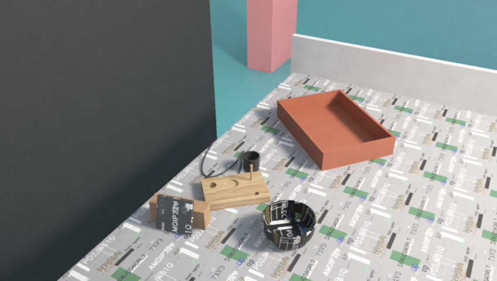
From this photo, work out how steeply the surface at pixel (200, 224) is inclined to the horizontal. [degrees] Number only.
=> 90
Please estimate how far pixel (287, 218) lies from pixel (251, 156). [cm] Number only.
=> 22.4
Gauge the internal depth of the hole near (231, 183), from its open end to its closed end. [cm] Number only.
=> 0.4
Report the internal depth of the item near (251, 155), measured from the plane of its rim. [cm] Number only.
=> 3.8
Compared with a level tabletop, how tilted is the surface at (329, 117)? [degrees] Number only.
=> 0
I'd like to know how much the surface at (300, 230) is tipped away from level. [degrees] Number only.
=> 0
